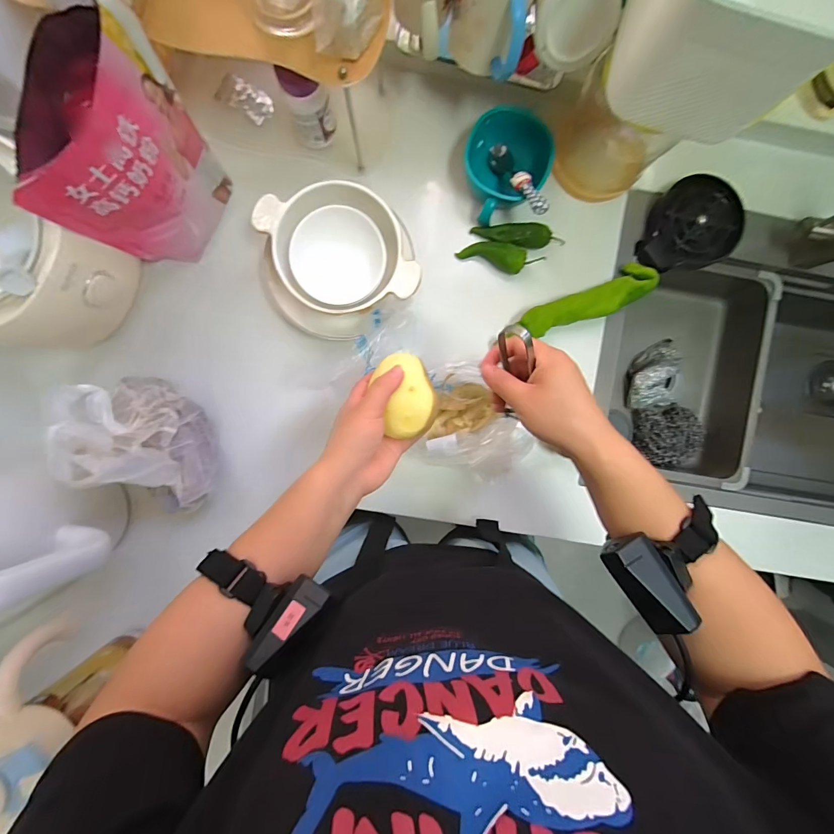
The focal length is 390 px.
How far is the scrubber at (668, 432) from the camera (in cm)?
67.2
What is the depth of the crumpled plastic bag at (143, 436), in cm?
46.2
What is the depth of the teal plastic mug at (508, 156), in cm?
54.6
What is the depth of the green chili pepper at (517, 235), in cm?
56.7
